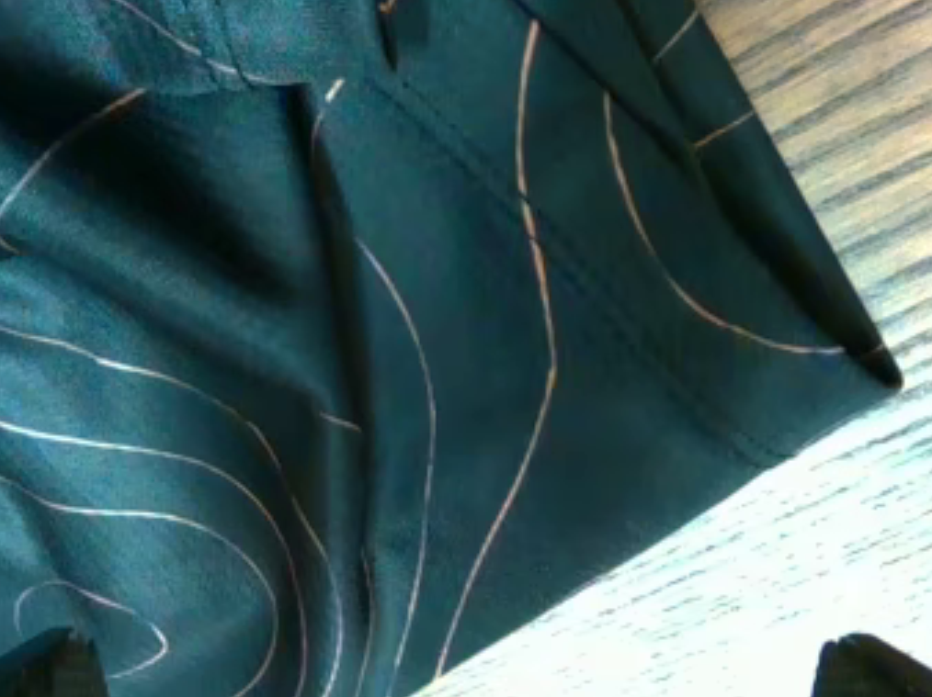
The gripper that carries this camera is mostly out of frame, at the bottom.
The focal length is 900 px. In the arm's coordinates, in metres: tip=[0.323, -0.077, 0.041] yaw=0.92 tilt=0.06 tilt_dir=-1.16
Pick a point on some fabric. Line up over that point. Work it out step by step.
Fabric: pixel (216, 287)
Spot straight below the gripper: (465, 442)
Error right in the picture ~ -0.032 m
Error up in the picture ~ 0.029 m
Picture right, in the arm's axes = (cos(yaw), sin(yaw)) = (cos(0.92), sin(0.92)) = (0.606, 0.796)
Picture up, in the arm's axes = (-sin(yaw), cos(yaw)) = (-0.796, 0.606)
Move = error right * picture right + error up * picture up = -0.032 * (0.606, 0.796) + 0.029 * (-0.796, 0.606) = (-0.042, -0.008) m
Target = tip + move = (0.323, -0.077) + (-0.042, -0.008) = (0.281, -0.085) m
Distance to move = sqrt((-0.042)**2 + (-0.008)**2) = 0.043 m
Lined up before moving (within 0.02 m)? 0.043 >= 0.02, so no
